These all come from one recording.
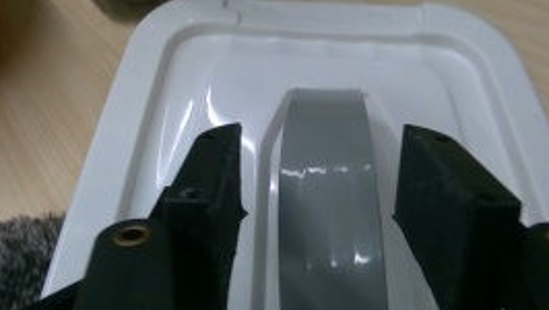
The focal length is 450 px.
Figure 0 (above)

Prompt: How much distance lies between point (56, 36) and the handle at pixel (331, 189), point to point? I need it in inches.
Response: 8 inches

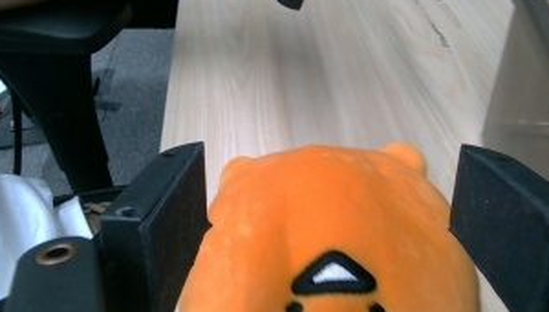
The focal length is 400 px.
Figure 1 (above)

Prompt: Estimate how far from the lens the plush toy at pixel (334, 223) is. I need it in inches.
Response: 6 inches

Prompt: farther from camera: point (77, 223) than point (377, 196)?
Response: Yes

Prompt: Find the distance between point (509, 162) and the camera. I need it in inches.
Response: 3 inches

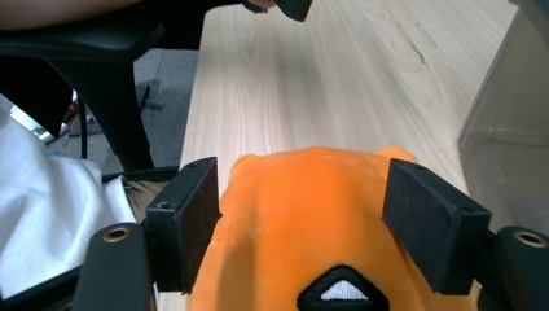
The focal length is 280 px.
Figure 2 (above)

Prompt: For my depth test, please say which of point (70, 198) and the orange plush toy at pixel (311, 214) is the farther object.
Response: Point (70, 198)

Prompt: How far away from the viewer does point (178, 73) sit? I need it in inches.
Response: 58 inches

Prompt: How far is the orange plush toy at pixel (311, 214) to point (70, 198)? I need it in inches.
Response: 11 inches

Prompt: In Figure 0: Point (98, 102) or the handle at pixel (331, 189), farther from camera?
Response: Point (98, 102)

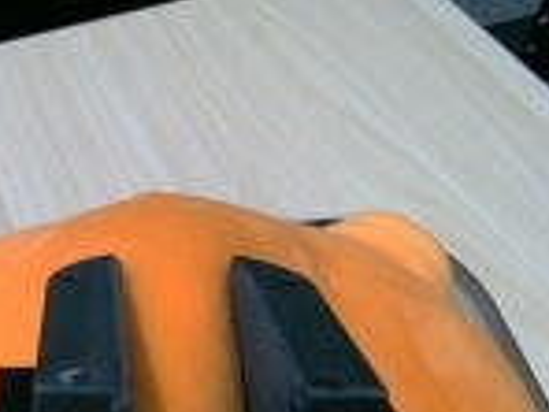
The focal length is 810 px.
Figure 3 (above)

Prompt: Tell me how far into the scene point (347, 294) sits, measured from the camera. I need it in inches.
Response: 4 inches

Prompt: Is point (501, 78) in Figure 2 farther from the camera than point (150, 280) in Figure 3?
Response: Yes

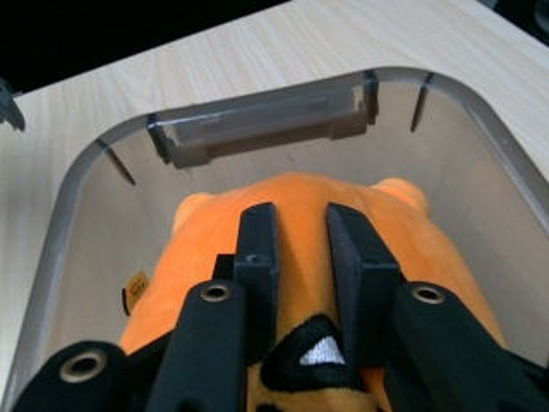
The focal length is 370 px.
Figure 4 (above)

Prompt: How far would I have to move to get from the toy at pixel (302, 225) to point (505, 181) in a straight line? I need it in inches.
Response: 3 inches

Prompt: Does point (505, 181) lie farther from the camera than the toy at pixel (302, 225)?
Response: Yes

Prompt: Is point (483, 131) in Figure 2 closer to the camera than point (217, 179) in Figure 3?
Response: Yes

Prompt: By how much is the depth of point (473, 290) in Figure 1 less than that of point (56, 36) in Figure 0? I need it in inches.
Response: 4 inches

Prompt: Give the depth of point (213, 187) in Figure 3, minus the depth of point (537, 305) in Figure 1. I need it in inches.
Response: 14 inches

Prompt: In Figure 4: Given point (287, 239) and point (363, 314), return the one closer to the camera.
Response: Point (363, 314)

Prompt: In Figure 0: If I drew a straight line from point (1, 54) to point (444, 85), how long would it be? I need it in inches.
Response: 9 inches

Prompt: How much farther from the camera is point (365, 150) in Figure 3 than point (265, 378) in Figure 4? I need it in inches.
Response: 15 inches

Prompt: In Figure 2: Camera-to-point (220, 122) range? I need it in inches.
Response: 11 inches

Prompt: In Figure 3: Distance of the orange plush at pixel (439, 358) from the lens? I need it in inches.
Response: 4 inches

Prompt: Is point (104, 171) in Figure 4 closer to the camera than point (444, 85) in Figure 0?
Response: Yes

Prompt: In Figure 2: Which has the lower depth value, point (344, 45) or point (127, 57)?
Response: Point (127, 57)

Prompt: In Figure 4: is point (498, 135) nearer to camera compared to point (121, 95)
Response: Yes

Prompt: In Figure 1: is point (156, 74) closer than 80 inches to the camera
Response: Yes

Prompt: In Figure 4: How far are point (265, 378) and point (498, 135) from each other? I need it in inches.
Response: 5 inches

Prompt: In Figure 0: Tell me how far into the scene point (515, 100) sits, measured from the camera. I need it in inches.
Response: 7 inches

